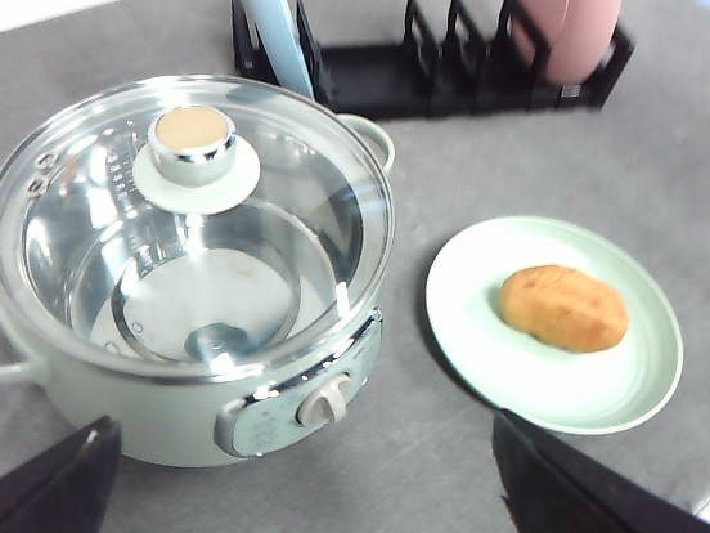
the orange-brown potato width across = 6.2 cm.
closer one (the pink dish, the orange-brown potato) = The orange-brown potato.
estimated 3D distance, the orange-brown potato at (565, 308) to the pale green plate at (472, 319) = 7.5 cm.
